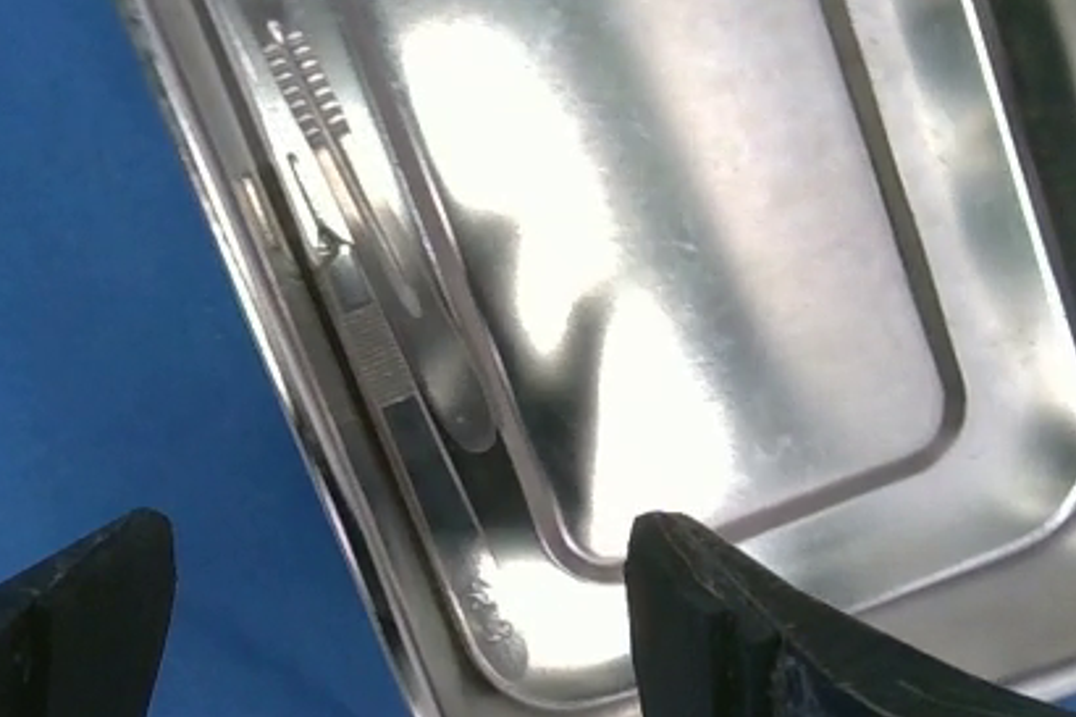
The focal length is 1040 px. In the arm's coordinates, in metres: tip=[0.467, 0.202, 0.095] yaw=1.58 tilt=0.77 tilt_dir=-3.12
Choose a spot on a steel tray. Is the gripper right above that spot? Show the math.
Steel tray: at (715, 166)
Spot straight below the gripper: (409, 454)
Offset right in the picture ≈ 0.063 m
Offset up in the picture ≈ 0.060 m
Picture right, in the arm's axes = (cos(yaw), sin(yaw)) = (cos(1.58), sin(1.58)) = (-0.009, 1.000)
Picture up, in the arm's axes = (-sin(yaw), cos(yaw)) = (-1.000, -0.009)
Move = offset right · picture right + offset up · picture up = 0.063 · (-0.009, 1.000) + 0.060 · (-1.000, -0.009) = (-0.061, 0.062) m
Target = tip + move = (0.467, 0.202) + (-0.061, 0.062) = (0.406, 0.264) m
Distance to move = √((-0.061)² + 0.062²) = 0.087 m
Lined up (within 0.02 m)? 0.087 ≥ 0.02, so no
